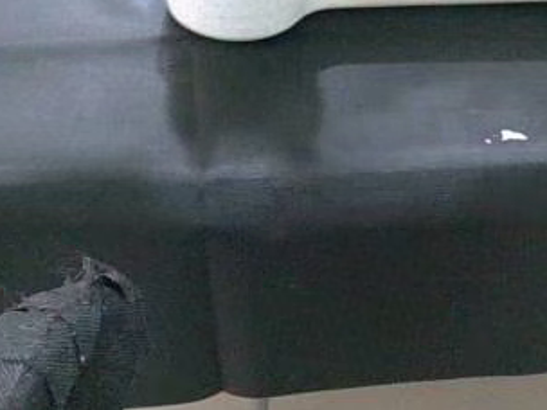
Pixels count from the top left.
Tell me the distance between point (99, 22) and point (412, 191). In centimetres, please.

14.2 centimetres

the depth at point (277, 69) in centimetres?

25.8 centimetres

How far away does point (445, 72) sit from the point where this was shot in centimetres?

25.5 centimetres

